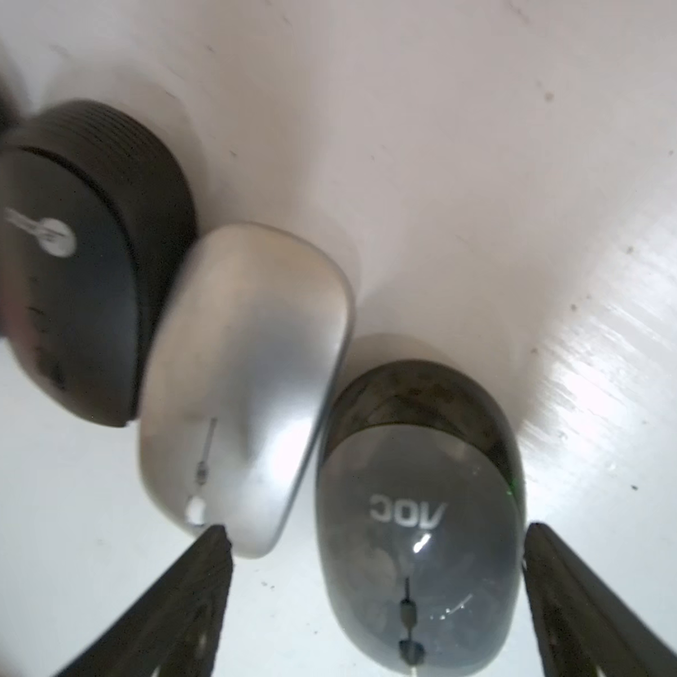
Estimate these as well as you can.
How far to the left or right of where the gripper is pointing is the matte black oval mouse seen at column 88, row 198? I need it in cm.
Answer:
Left by 7.4 cm.
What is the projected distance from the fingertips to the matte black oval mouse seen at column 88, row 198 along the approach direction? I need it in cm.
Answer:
3.9 cm.
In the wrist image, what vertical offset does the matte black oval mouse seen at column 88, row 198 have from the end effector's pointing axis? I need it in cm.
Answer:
Up by 7.3 cm.
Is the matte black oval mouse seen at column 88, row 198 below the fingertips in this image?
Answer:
No.
